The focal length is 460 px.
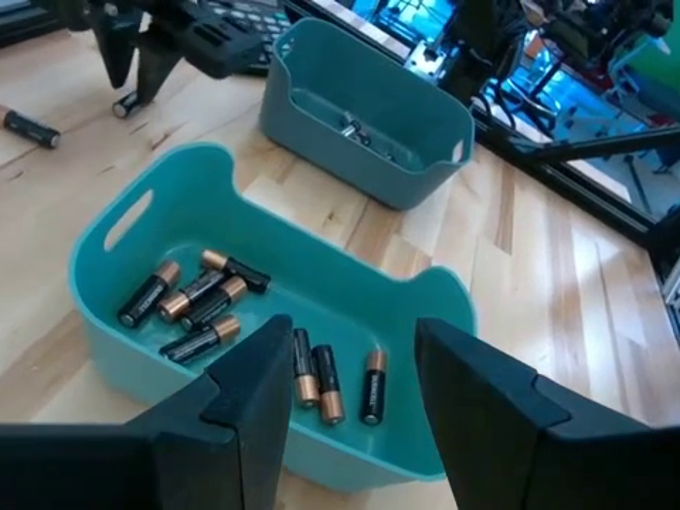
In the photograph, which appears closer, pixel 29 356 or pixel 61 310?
pixel 29 356

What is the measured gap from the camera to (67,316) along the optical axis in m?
0.25

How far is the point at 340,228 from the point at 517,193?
0.31 meters

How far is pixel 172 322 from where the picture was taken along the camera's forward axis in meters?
0.27

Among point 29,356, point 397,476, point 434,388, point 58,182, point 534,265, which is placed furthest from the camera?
point 534,265

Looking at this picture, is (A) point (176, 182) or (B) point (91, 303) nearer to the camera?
(B) point (91, 303)

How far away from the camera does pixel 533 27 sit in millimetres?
571

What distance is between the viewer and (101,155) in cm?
33.3

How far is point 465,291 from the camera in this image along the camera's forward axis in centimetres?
29.0

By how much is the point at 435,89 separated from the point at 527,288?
0.752ft

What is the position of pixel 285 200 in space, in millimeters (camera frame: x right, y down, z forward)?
(-47, -47, 394)

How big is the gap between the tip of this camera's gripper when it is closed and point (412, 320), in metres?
0.21

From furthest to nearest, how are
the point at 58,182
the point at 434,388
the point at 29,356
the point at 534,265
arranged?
the point at 534,265, the point at 58,182, the point at 29,356, the point at 434,388

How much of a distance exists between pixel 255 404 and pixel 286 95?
0.37 m

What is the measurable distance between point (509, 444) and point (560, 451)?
0.01 m

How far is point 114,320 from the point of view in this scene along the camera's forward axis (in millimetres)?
250

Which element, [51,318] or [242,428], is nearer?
[242,428]

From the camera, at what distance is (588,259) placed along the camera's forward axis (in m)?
0.58

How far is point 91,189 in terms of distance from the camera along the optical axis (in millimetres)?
309

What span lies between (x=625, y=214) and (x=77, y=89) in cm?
73.0

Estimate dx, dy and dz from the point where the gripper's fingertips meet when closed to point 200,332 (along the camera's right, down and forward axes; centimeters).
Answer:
(-8.5, 2.4, 15.2)

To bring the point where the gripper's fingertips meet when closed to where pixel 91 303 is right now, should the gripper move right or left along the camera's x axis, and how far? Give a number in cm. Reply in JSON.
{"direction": "left", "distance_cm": 12.4}

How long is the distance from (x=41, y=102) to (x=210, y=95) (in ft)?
0.49

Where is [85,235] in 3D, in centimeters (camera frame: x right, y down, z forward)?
(-11.2, -0.8, 19.4)

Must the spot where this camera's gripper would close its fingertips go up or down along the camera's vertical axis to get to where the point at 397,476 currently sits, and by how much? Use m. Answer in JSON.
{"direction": "down", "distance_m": 0.076}

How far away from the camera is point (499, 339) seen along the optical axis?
0.41 m

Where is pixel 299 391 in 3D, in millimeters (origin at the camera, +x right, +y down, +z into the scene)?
(-24, 81, 270)
